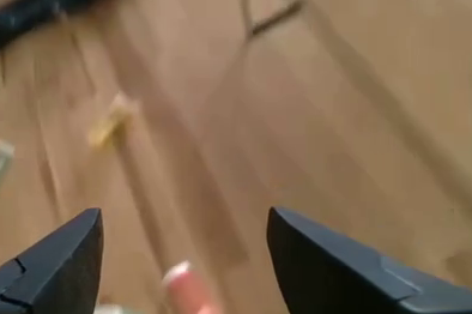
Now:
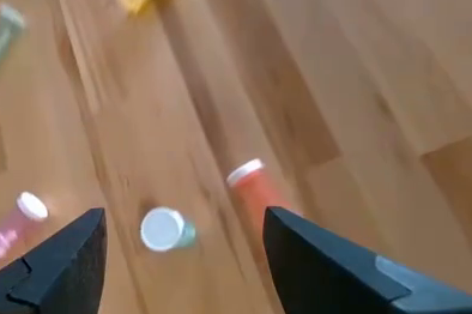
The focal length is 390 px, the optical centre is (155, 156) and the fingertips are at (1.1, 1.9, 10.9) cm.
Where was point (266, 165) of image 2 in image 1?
[194, 266]
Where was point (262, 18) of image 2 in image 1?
[192, 150]
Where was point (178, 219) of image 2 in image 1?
out of view
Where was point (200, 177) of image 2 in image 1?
[144, 278]
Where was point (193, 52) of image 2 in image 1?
[141, 177]
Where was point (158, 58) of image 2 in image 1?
[114, 181]
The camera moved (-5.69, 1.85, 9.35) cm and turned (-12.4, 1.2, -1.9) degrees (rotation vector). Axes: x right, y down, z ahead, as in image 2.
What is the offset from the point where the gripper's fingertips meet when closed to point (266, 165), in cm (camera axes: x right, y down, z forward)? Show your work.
Match in image 1: (194, 266)
Lens distortion: small
Corrected for the turn = (194, 266) rotated by (12.4, -1.2, 1.9) degrees = (182, 180)
Parallax in x = 182 - 266 = -84 px
Pixels from centre = 182 - 155 = 27 px
Depth = (focal length · move right - pixels from centre · move ahead) / parallax = (390 · (-5.69) - 27 · 9.35) / (-84) = (-2219.1 - 252.45) / (-84) = -2471.55 / (-84) = 29.4 cm
Right of the camera = (x - centre x) · depth / focal length = (266 - 155) · 29.4 / 390 = 8.4 cm
Down from the camera = (y - centre y) · depth / focal length = (165 - 156) · 29.4 / 390 = 0.7 cm
Offset = (right, down, depth) - fingertips = (8.4, 0.7, 29.4) - (1.1, 1.9, 10.9) = (7.3, -1.2, 18.5) cm
Would closing now pinch that exact spot? no
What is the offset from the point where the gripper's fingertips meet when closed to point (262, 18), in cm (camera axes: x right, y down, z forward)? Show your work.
Match in image 1: (192, 150)
Lens distortion: small
Corrected for the turn = (192, 150) rotated by (12.4, -1.2, 1.9) degrees = (186, 65)
Parallax in x = 186 - 262 = -76 px
Pixels from centre = 186 - 155 = 31 px
Depth = (focal length · move right - pixels from centre · move ahead) / parallax = (390 · (-5.69) - 31 · 9.35) / (-76) = (-2219.1 - 289.85) / (-76) = -2508.95 / (-76) = 33.0 cm
Right of the camera = (x - centre x) · depth / focal length = (262 - 155) · 33.0 / 390 = 9.1 cm
Down from the camera = (y - centre y) · depth / focal length = (18 - 156) · 33.0 / 390 = -11.7 cm
Offset = (right, down, depth) - fingertips = (9.1, -11.7, 33.0) - (1.1, 1.9, 10.9) = (8.0, -13.6, 22.1) cm
Would closing now pinch that exact spot? no
